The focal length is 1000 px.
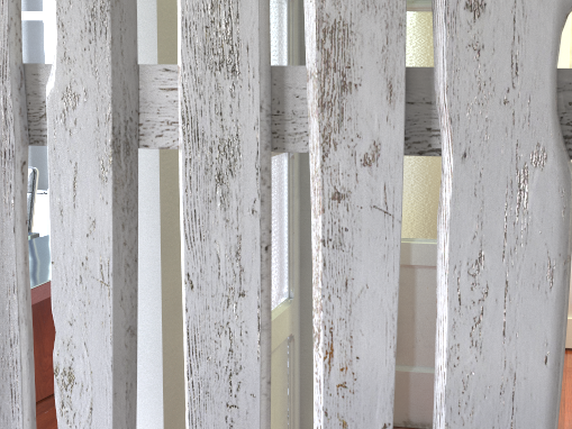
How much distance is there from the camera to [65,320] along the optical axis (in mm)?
1490

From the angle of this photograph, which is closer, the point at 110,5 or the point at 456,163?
the point at 456,163

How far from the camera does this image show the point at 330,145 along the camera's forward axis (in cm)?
134

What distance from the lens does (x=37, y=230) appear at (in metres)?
5.13

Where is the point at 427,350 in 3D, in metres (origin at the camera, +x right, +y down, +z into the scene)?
(0.54, 0.52, 3.77)

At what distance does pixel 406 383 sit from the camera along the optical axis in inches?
149

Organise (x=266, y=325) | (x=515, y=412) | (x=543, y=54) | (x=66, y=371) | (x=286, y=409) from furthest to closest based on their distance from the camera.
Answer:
1. (x=286, y=409)
2. (x=66, y=371)
3. (x=266, y=325)
4. (x=515, y=412)
5. (x=543, y=54)

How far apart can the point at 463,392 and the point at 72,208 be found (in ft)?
2.00

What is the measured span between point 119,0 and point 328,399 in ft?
2.05

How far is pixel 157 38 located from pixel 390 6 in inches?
20.5

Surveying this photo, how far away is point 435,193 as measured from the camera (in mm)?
3664

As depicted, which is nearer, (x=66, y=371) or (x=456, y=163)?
(x=456, y=163)

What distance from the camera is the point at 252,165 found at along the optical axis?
54.0 inches

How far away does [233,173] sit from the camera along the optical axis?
1.38 metres

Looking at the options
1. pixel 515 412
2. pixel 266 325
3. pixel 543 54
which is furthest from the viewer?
pixel 266 325

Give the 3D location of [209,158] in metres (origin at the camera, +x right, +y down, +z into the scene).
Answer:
(-0.10, -0.08, 1.39)

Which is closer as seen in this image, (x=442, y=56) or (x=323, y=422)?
(x=442, y=56)

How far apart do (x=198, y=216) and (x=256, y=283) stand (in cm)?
12

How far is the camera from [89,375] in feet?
4.90

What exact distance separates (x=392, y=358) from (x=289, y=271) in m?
1.47

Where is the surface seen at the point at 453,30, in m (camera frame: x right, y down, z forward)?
(0.22, -0.24, 1.27)

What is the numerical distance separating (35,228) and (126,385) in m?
3.79

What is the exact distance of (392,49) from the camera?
1.29m
